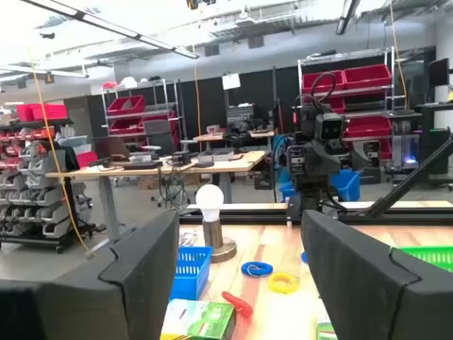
**Question:** Which lateral side of the fingertips, as seen in the photo, is the box @ <200, 320> on?
1: left 2: right
**Answer:** 1: left

**Question:** i want the blue bin @ <184, 287> where the box @ <200, 320> is. how far left/right, up/down and forward/back in camera terms?
1: 0.028 m left, 0.022 m up, 0.061 m back 2: 0.028 m left, 0.022 m down, 0.061 m back 3: 0.028 m right, 0.022 m up, 0.061 m back 4: 0.028 m right, 0.022 m down, 0.061 m back
**Answer:** 4: 0.028 m right, 0.022 m down, 0.061 m back

